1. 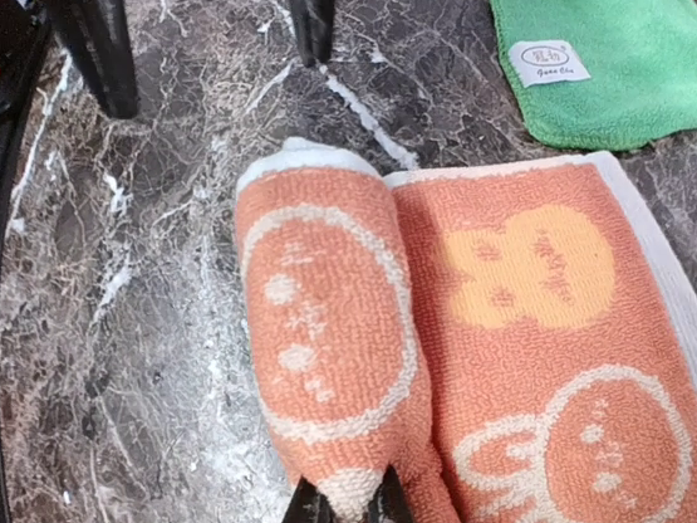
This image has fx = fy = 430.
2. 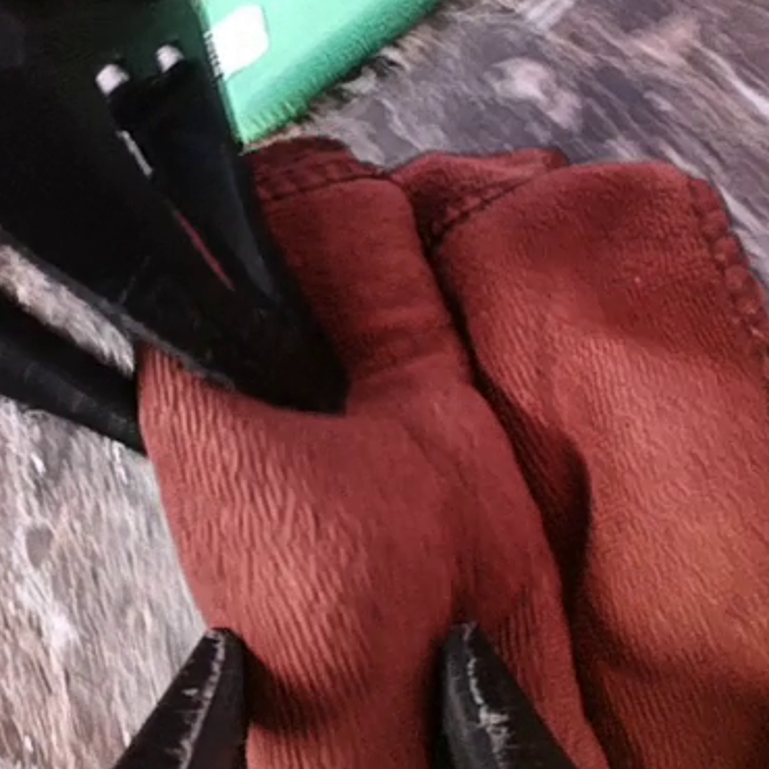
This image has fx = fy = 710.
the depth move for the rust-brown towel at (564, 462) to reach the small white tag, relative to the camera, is farther
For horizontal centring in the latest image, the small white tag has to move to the right.
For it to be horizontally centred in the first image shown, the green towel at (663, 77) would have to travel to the left.
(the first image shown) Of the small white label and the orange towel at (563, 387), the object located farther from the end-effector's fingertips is the small white label.
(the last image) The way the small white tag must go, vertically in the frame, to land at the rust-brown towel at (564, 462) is down.
